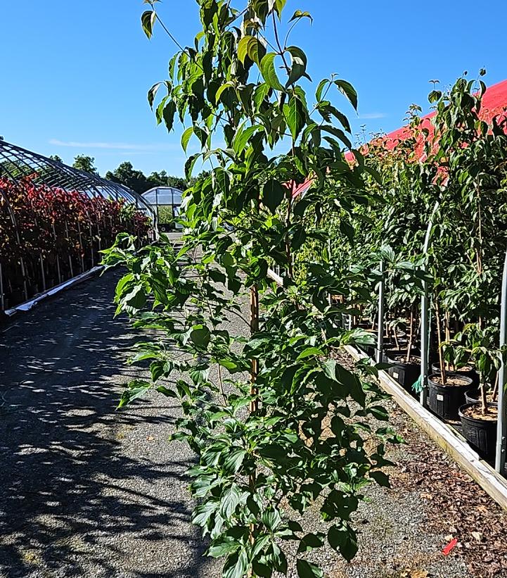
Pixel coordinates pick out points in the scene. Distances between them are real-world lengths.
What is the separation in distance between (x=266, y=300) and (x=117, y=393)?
146 inches

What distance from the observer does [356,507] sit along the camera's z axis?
151 centimetres

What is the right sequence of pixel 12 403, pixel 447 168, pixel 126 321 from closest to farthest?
pixel 447 168 → pixel 12 403 → pixel 126 321

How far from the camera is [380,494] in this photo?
3188 millimetres

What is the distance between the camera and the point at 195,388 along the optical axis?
1.81m

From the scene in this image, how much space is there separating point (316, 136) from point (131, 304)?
2.04ft

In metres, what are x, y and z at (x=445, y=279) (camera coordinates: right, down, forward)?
(1.45, -0.07, 3.85)

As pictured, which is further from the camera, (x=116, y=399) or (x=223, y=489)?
(x=116, y=399)

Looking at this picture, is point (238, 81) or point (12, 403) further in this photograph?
point (12, 403)

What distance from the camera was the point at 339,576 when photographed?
2.42 meters

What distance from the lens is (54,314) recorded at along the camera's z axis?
349 inches

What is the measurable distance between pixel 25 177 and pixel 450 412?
9.83 meters

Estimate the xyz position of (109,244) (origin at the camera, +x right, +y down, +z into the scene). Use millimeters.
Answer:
(-4611, -1417, 16281)

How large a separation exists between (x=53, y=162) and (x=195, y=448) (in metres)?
13.8

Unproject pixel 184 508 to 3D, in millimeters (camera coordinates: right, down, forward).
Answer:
(-420, 1336, 3100)

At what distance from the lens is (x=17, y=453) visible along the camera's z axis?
12.6 ft

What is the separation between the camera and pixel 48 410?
4.68 meters

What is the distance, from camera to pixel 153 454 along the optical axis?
3809 mm

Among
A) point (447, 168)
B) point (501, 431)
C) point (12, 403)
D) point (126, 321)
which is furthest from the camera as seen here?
point (126, 321)

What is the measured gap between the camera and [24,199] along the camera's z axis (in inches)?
368

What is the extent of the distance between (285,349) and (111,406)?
149 inches

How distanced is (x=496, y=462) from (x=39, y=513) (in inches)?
110

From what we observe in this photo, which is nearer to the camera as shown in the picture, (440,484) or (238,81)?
(238,81)
